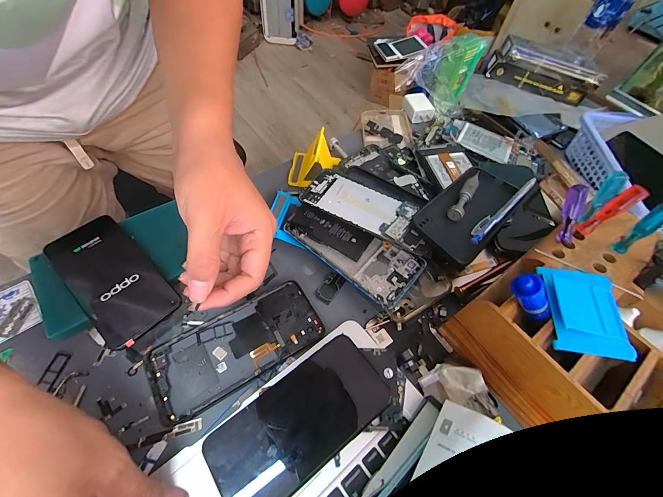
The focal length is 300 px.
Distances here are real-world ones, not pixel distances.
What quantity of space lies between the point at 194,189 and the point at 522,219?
0.417 m

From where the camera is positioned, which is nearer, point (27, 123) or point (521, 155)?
point (27, 123)

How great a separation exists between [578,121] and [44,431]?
0.715 meters

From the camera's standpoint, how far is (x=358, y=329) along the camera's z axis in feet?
1.044

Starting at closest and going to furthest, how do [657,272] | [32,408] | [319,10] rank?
1. [32,408]
2. [657,272]
3. [319,10]

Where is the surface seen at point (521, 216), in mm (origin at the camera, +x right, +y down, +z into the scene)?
(267, -45, 421)

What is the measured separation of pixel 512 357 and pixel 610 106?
2.042 feet

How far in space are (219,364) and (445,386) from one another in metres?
0.226

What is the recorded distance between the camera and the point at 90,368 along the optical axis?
289mm

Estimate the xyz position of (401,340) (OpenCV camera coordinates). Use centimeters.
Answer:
(7.5, 10.0, 32.3)

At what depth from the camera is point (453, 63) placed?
1.560ft

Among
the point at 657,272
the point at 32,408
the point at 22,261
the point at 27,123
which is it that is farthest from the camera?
the point at 22,261

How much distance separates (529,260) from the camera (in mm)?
281

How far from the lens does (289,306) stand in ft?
1.088

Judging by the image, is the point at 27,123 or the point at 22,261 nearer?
the point at 27,123

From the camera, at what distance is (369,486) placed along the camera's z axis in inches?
9.65

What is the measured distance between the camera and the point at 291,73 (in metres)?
1.914

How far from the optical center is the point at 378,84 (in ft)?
5.567

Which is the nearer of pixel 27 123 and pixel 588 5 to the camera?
pixel 27 123

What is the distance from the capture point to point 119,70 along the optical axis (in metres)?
0.373

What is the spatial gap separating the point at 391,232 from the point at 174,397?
270 millimetres

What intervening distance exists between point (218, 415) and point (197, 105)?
0.908 ft

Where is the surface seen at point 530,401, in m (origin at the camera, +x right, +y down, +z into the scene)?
(0.173, 0.132, 0.259)
